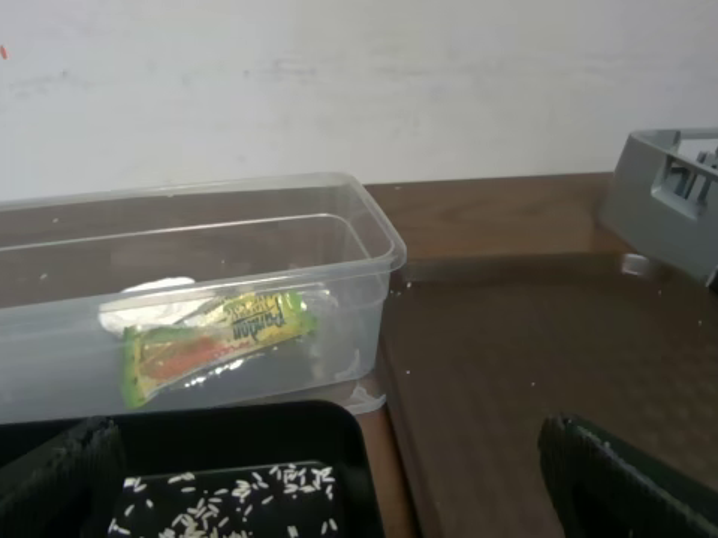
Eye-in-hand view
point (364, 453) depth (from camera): 24 cm.
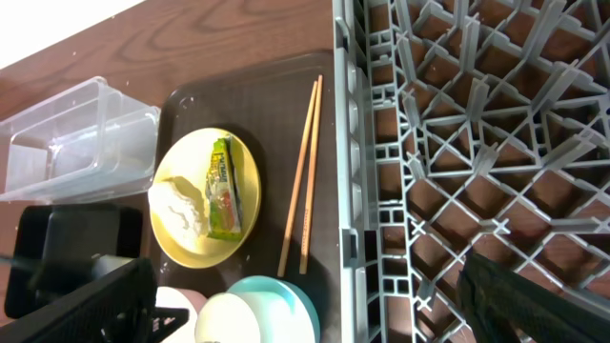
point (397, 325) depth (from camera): 30 cm.
